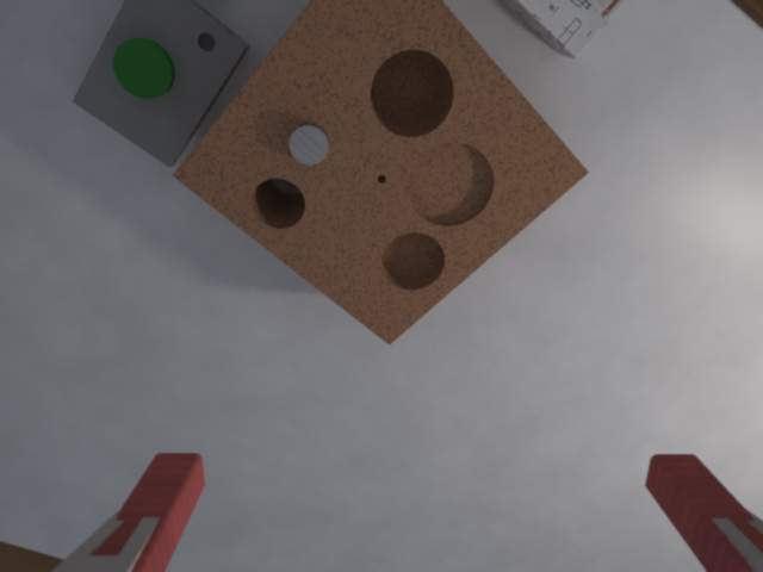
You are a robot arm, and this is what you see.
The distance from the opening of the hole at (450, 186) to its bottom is 7 mm.
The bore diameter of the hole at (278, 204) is 33 mm.
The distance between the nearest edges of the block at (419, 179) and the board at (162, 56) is 9 mm.
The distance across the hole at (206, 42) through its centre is 11 mm.
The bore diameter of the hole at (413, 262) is 42 mm.
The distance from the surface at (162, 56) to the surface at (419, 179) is 174 mm.
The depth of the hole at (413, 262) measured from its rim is 17 mm.
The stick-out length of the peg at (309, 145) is 8 mm.
